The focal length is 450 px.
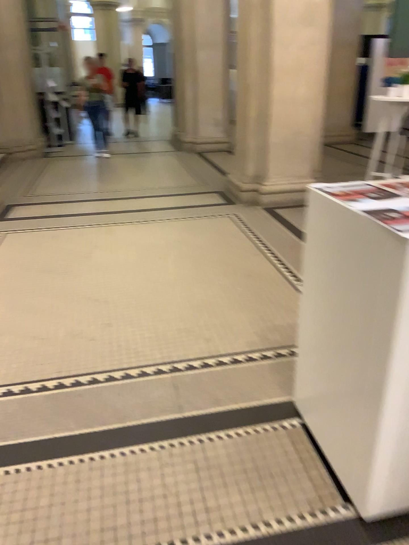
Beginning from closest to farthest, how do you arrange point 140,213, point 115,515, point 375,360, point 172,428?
point 375,360 → point 115,515 → point 172,428 → point 140,213

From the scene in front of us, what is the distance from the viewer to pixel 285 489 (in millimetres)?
1629

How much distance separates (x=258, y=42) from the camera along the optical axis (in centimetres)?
484

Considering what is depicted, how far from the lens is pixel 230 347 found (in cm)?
250

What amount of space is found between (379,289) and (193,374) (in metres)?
1.21

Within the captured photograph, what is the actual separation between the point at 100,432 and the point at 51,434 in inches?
8.0

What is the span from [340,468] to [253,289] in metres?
1.60

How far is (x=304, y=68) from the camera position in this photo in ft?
15.1

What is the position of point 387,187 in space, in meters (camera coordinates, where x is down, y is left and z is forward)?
(-0.29, -0.67, 1.64)

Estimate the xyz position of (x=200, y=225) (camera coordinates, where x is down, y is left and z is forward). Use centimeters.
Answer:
(-41, 3, 450)

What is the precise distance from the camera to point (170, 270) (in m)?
3.48

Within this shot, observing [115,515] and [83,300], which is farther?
[83,300]

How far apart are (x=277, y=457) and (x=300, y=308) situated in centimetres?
59

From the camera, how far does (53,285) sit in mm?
3275

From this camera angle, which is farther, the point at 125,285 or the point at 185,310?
the point at 125,285

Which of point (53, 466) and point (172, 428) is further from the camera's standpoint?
point (172, 428)

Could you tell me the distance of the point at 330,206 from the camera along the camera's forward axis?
5.01 feet

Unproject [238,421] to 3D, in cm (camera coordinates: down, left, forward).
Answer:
(67, -15, 195)

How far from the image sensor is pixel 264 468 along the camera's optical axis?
5.65 ft

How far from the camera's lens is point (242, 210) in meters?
4.94

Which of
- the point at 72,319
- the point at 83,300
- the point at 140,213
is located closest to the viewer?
the point at 72,319

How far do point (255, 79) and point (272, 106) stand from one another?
0.42 meters

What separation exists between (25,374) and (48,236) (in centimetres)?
228
